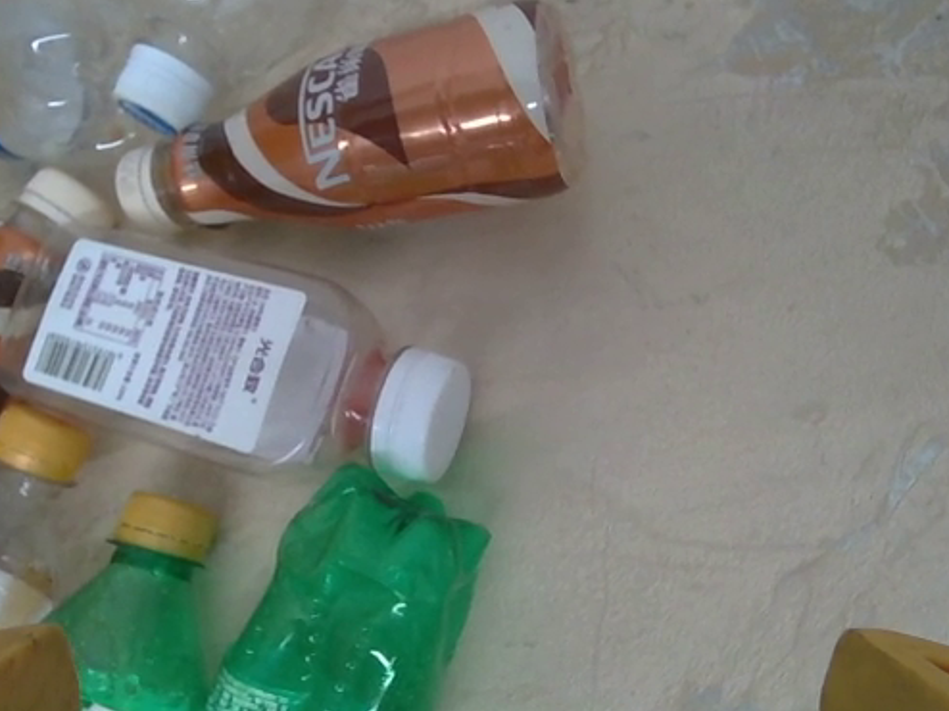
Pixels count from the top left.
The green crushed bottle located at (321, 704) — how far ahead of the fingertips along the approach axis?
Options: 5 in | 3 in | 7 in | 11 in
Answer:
3 in
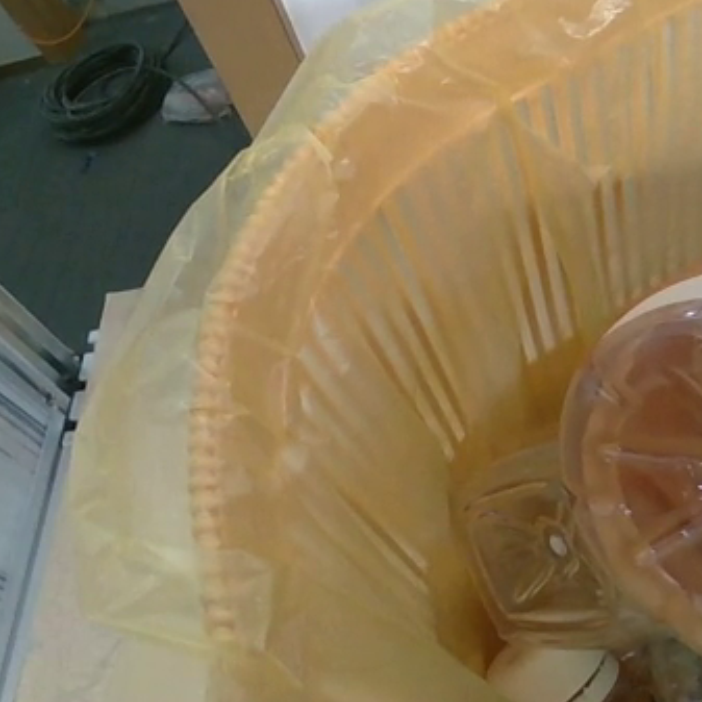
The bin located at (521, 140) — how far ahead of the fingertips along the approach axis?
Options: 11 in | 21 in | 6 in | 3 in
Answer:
3 in
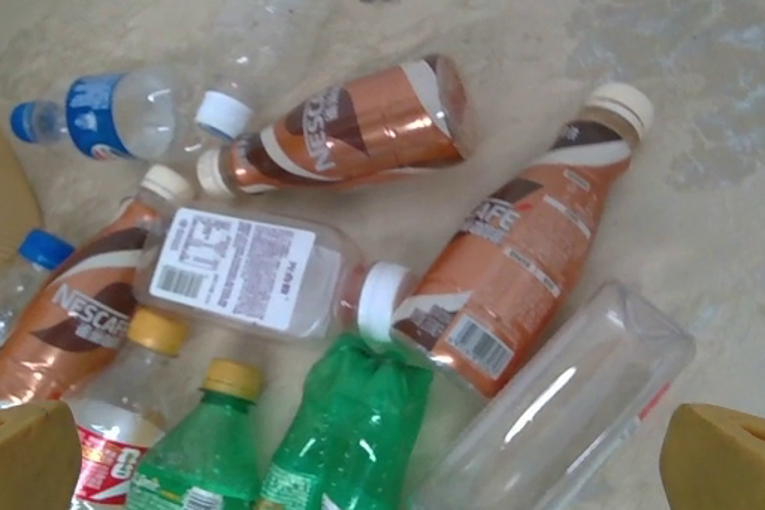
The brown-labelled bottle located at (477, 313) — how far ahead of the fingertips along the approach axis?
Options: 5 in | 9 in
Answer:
5 in
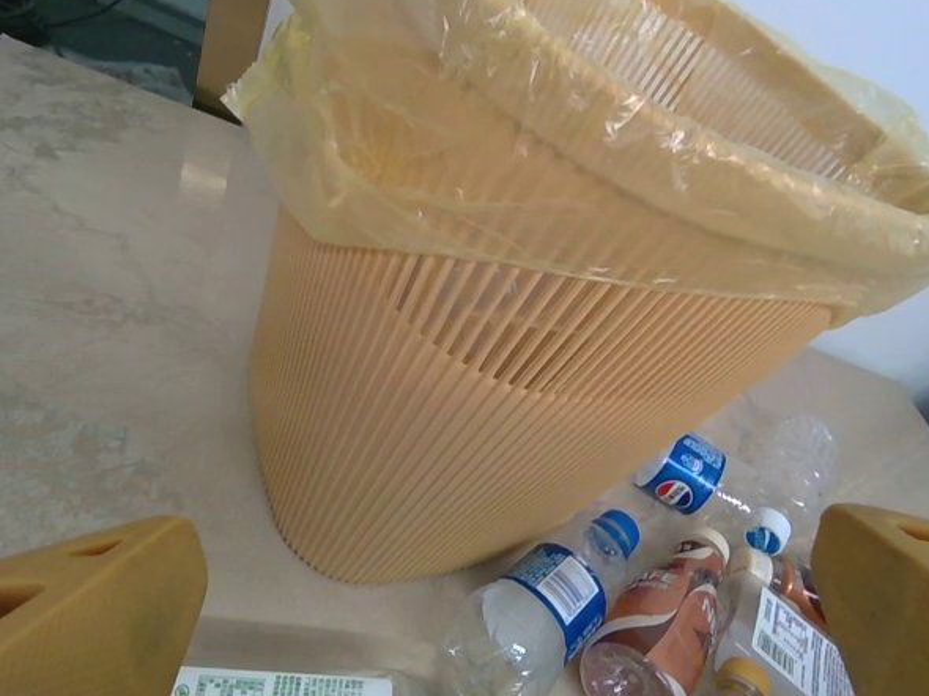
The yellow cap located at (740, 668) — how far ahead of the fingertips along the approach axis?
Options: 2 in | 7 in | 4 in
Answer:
7 in
